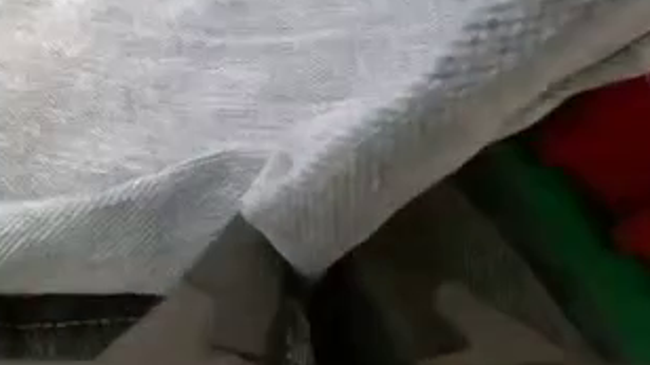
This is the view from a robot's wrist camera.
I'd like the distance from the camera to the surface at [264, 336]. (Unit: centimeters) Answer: 6.4 cm
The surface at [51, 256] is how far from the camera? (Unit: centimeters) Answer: 11.3 cm
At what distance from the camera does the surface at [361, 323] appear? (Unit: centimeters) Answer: 7.9 cm
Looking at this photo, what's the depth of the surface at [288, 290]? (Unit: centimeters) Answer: 8.6 cm
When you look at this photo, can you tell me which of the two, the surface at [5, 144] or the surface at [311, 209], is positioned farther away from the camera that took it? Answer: the surface at [5, 144]
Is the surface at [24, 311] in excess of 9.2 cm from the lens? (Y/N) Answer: Y
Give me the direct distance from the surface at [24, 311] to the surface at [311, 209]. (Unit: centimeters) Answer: 7.3 cm
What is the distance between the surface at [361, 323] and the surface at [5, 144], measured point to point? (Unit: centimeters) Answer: 8.7 cm
